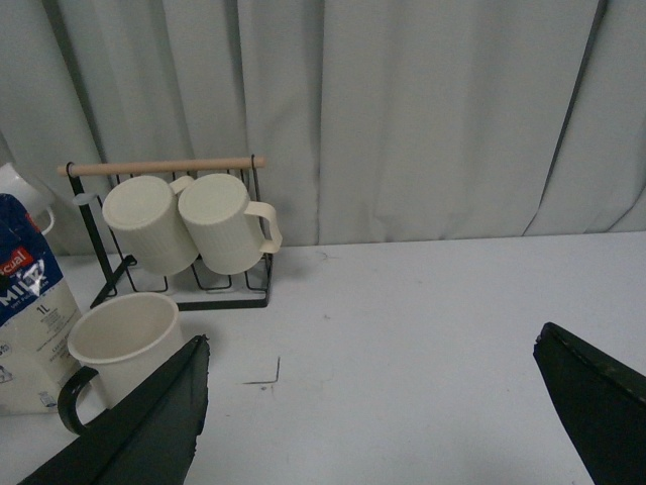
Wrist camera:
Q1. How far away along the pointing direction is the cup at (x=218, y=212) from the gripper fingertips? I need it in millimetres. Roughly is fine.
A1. ~306 mm

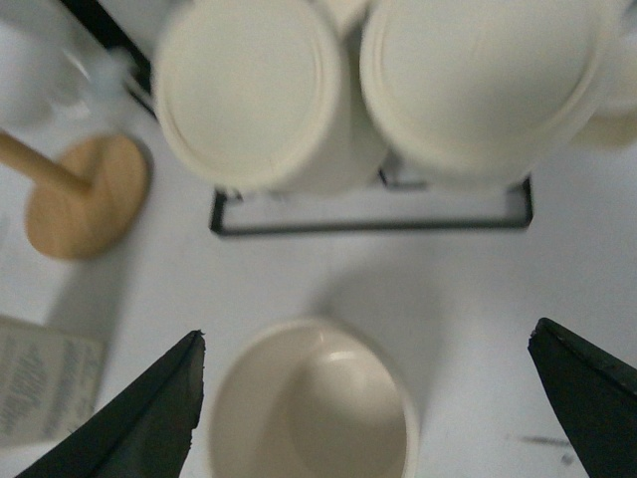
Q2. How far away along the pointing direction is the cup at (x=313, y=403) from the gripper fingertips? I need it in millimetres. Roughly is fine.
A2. ~79 mm

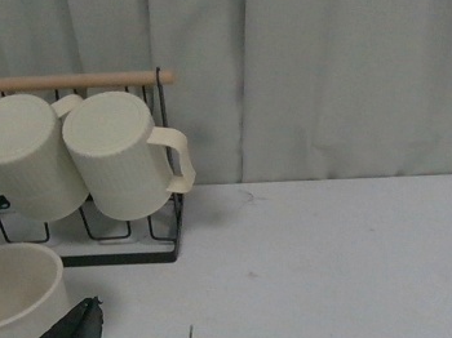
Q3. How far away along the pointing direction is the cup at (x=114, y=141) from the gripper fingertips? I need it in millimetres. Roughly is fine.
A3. ~307 mm

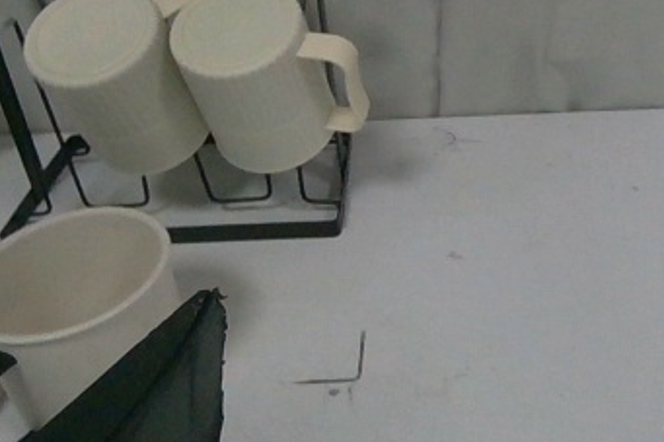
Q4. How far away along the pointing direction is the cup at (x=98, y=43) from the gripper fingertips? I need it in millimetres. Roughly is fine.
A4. ~310 mm

